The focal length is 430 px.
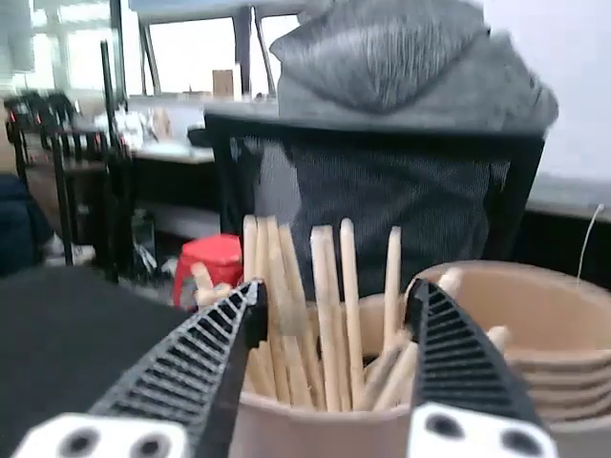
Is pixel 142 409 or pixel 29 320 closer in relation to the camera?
pixel 142 409

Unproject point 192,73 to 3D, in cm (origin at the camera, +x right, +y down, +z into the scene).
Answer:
(-59.2, -82.8, 239.3)

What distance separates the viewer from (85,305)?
1.809ft

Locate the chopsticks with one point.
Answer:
(319,315)

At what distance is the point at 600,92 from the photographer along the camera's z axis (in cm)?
143.5

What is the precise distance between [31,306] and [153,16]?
2.250 m

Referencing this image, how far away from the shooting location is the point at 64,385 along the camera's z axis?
402mm

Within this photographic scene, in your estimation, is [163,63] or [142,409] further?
[163,63]

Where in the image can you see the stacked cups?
(535, 334)

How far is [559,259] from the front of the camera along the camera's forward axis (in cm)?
126.1

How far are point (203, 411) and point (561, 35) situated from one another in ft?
5.758

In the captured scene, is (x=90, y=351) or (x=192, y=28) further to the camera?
(x=192, y=28)

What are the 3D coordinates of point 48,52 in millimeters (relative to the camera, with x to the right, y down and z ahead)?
(-1448, -992, 2500)

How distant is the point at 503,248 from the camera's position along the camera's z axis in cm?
61.9

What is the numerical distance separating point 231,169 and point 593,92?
1.362 metres

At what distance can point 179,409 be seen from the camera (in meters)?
0.082

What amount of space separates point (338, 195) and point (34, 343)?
16.52 inches

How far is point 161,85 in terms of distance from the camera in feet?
8.056

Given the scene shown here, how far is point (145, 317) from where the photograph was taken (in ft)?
1.727
